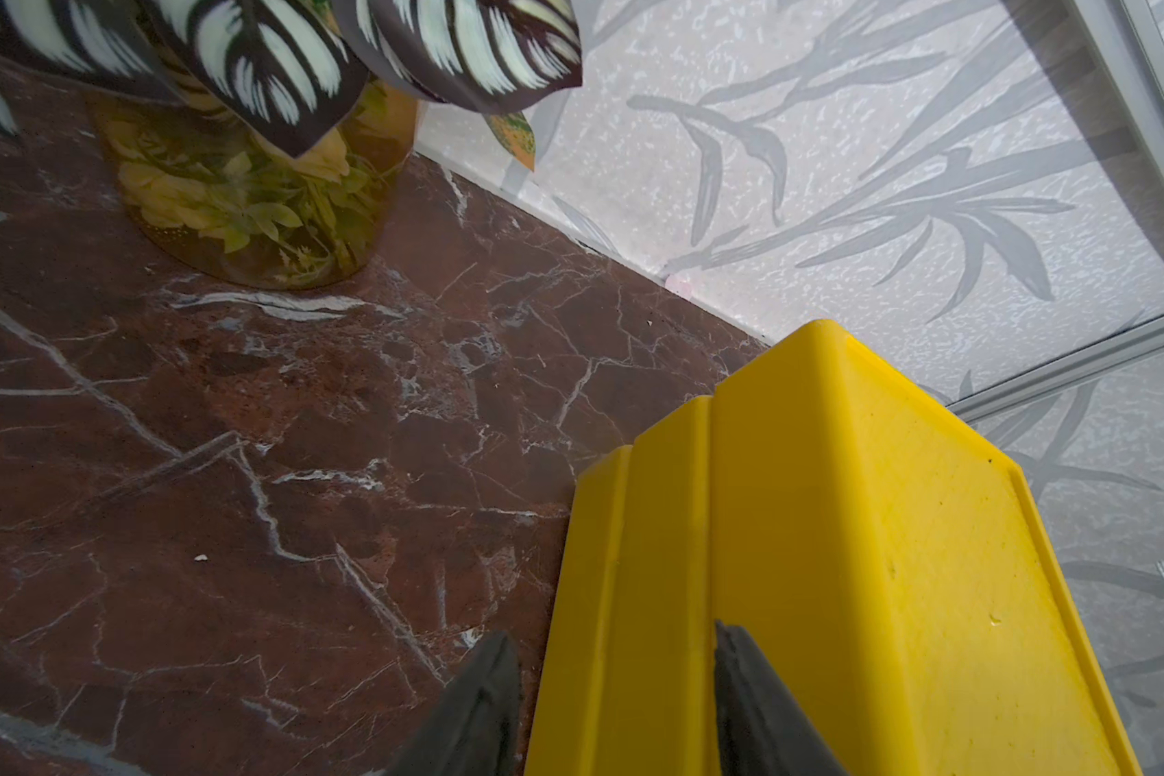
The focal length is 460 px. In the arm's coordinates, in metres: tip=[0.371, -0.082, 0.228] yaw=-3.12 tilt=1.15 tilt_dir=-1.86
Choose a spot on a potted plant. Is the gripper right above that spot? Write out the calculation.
Potted plant: at (259, 88)
Going straight down, the gripper lands at: (387, 694)
Error right in the picture ~ -0.109 m
Error up in the picture ~ 0.132 m
Picture right, in the arm's axes = (cos(yaw), sin(yaw)) = (cos(-3.12), sin(-3.12)) = (-1.000, -0.022)
Picture up, in the arm's axes = (-sin(yaw), cos(yaw)) = (0.022, -1.000)
Move = error right * picture right + error up * picture up = -0.109 * (-1.000, -0.022) + 0.132 * (0.022, -1.000) = (0.112, -0.130) m
Target = tip + move = (0.371, -0.082) + (0.112, -0.130) = (0.483, -0.212) m
Length of the move = sqrt(0.112**2 + (-0.130)**2) = 0.172 m
Lined up (within 0.02 m)? 0.172 >= 0.02, so no
